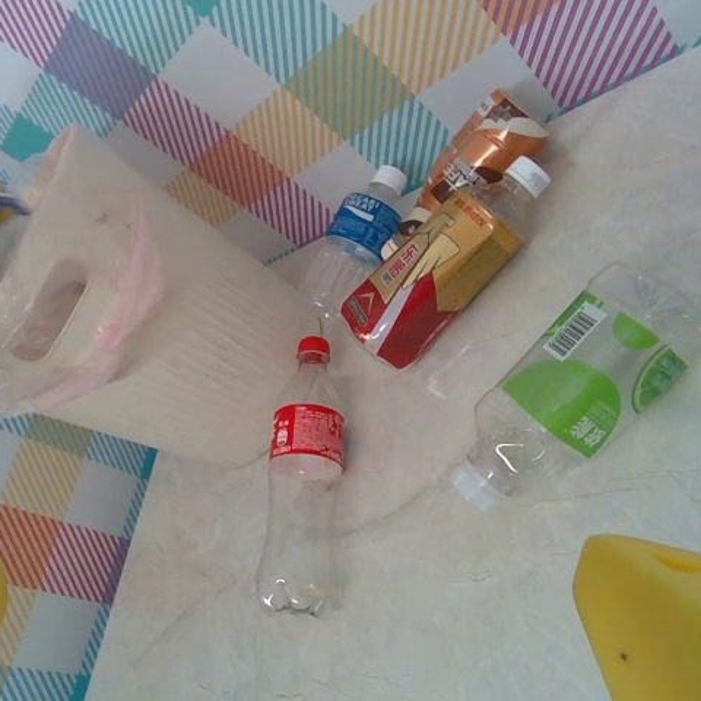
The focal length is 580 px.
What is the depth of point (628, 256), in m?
0.372
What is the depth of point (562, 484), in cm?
34.5
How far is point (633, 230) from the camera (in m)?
0.379
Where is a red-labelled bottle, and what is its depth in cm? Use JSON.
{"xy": [295, 580], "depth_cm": 42.9}
